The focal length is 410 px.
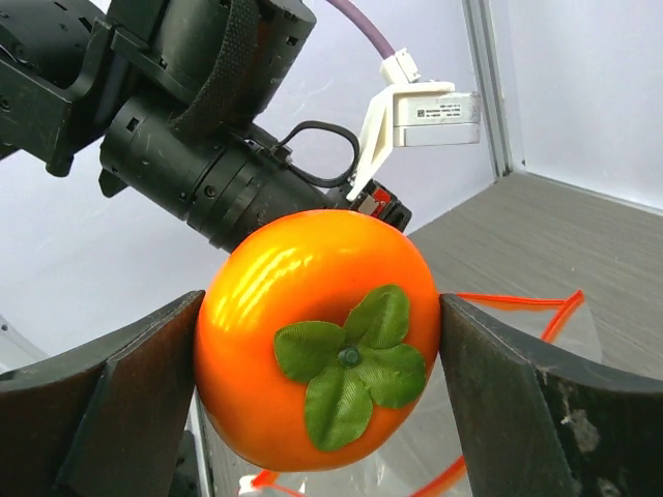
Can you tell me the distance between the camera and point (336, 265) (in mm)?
112

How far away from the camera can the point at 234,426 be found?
115 mm

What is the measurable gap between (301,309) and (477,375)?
0.165 ft

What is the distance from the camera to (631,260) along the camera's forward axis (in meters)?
0.529

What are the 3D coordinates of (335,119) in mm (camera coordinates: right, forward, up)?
(16, 705, 232)

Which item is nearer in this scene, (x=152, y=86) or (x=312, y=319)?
(x=312, y=319)

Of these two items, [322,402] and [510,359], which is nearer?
[510,359]

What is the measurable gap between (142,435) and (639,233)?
2.208 ft

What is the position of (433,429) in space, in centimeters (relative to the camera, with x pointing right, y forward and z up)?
(12.0, 44.9, -19.6)

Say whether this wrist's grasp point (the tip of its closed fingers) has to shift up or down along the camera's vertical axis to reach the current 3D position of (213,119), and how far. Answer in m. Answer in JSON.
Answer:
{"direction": "up", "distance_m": 0.077}

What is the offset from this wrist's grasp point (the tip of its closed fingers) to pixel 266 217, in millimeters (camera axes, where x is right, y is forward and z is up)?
(-27, 49, 35)

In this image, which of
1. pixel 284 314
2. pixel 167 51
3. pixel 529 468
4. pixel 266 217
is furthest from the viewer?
pixel 266 217

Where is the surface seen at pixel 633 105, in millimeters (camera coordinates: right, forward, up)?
(434, 568, 209)

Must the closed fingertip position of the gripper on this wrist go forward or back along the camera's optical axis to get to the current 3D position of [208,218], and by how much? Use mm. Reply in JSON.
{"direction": "forward", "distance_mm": 49}

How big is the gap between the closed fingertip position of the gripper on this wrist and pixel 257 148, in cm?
9.3

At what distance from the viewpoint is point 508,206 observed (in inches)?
28.64

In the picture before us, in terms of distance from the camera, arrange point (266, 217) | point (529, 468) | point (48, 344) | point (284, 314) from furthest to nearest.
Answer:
point (48, 344)
point (266, 217)
point (284, 314)
point (529, 468)

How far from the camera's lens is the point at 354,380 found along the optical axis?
0.378 ft

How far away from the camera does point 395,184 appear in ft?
2.627

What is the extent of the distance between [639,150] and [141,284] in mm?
809

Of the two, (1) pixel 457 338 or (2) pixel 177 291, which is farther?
(2) pixel 177 291

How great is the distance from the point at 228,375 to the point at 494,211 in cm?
71.1

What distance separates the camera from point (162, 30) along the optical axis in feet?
0.547

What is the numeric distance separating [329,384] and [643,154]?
68.8cm

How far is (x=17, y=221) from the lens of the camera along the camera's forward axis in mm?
590

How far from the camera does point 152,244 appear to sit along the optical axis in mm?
676

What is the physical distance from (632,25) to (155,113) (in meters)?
0.625
